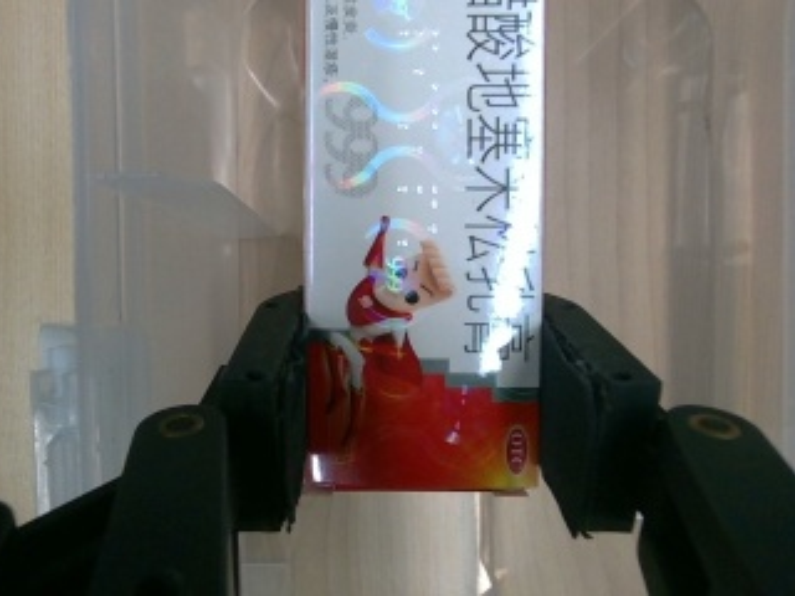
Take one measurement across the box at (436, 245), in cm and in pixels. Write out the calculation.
Physical size ≈ 3.9 cm
Edge pixels: (306, 245), (540, 245)
Size in the image = 540 − 306 = 234 px
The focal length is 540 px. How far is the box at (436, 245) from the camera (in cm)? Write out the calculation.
Depth = focal length × physical size / size in the image = 540 × 3.9 / 234 = 9.0 cm
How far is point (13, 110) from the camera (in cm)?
19.3
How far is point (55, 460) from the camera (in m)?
0.197
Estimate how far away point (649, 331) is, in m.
0.199
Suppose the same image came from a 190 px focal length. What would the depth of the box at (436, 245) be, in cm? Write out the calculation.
Depth = focal length × physical size / size in the image = 190 × 3.9 / 234 = 3.2 cm
